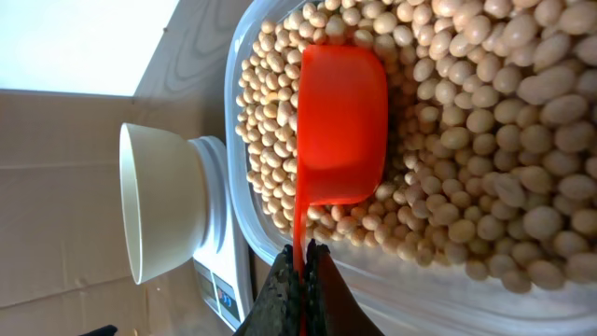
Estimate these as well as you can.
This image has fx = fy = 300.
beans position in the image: column 466, row 159
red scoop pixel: column 340, row 122
